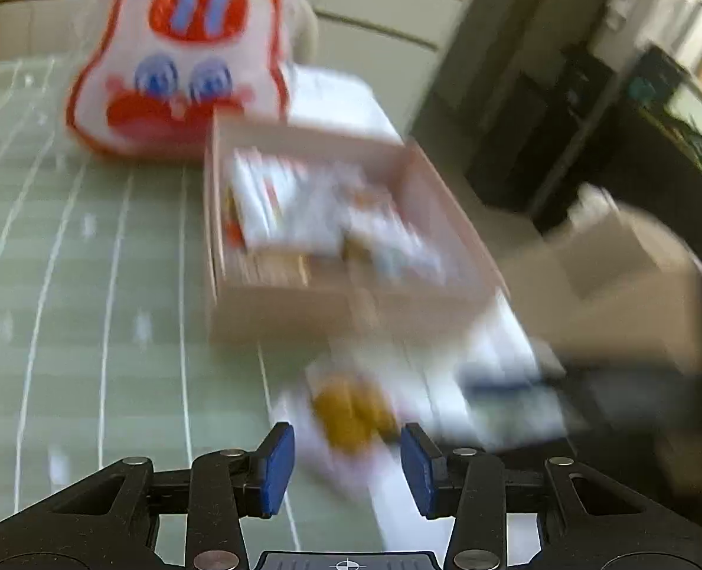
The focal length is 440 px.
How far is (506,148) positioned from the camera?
209.8 cm

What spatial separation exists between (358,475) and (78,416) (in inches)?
6.46

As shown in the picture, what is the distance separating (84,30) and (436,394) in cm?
40.5

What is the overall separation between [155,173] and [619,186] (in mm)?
2062

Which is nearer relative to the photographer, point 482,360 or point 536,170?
point 482,360

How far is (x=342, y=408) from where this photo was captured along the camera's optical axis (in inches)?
9.97

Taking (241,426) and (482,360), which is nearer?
(241,426)

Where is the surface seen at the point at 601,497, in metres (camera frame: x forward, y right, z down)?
(0.073, 0.053, 0.043)

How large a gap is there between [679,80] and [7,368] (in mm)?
2372

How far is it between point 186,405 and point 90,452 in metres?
0.063

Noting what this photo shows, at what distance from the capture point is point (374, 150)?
0.410 metres

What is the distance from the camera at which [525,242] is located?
212.0 centimetres

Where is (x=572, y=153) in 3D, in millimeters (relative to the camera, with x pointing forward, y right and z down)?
(1966, 1113, -687)

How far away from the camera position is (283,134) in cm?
37.2

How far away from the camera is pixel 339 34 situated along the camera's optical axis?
115.8 centimetres

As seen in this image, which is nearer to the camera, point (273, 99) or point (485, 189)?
point (273, 99)

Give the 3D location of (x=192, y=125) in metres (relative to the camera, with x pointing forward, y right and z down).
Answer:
(0.349, -0.135, -0.141)

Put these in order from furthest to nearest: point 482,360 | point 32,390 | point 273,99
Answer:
point 273,99 > point 482,360 > point 32,390

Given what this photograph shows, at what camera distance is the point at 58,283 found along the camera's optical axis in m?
0.255

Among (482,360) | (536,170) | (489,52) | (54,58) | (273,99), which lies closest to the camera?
(482,360)

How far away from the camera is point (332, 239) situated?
29.6cm

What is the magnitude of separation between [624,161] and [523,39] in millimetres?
1314

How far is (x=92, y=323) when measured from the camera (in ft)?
0.807
